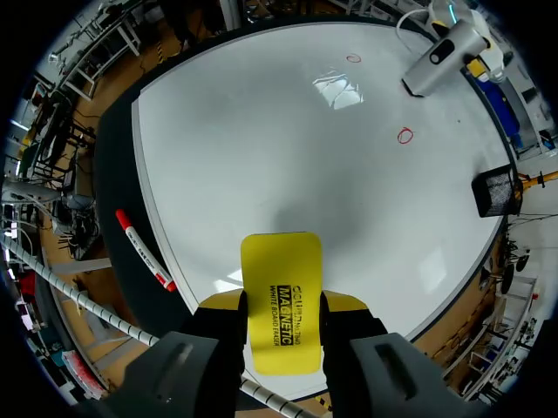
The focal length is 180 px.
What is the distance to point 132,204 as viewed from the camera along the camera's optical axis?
195mm

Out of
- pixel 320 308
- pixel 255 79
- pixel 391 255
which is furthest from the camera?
pixel 255 79

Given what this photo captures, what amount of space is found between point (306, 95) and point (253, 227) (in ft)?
0.596

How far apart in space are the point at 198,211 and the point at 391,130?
0.268 metres

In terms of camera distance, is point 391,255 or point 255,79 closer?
point 391,255

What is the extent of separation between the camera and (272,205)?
19.1 centimetres

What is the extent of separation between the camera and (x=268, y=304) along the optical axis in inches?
4.23

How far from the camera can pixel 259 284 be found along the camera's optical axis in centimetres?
10.9

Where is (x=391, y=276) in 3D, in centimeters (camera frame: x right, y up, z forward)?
(13.0, -7.6, 18.4)

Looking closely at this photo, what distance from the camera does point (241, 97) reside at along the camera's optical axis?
8.05 inches

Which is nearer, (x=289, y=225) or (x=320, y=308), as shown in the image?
(x=320, y=308)

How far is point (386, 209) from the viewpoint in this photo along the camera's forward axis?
191mm

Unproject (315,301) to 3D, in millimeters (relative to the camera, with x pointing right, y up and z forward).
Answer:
(20, -56, 106)

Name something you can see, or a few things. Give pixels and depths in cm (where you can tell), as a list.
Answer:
- yellow eraser [282,301]: 10.7 cm
- probe [441,59]

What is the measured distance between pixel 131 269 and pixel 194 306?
4.60 inches

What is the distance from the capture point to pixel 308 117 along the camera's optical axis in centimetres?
20.1

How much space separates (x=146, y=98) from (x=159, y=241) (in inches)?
10.00

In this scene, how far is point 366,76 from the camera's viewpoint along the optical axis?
0.210m
